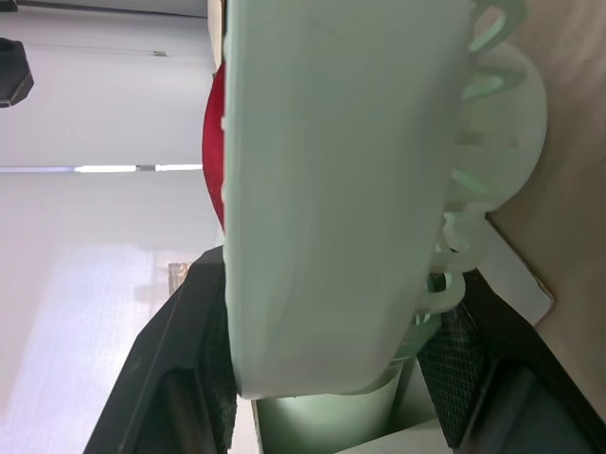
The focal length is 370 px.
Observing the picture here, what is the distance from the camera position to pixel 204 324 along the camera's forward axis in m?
0.061

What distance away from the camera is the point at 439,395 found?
72 millimetres

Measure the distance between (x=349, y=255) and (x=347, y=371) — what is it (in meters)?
0.022

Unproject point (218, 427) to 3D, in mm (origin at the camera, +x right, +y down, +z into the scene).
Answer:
(-15, 34, 63)

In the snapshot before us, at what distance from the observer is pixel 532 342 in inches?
2.44

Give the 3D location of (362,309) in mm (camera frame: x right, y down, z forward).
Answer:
(9, 13, 59)

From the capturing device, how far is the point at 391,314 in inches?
2.39

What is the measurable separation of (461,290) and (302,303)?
3.2cm

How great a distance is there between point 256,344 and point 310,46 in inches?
1.86

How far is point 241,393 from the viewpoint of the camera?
0.067 metres

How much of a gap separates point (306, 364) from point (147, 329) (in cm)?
2.8

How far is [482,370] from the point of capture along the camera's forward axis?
6.0 centimetres

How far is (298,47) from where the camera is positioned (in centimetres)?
5.6

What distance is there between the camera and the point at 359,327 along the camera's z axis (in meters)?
0.060

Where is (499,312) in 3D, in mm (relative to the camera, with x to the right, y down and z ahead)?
(35, 16, 67)

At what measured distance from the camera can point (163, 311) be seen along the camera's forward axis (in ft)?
0.219
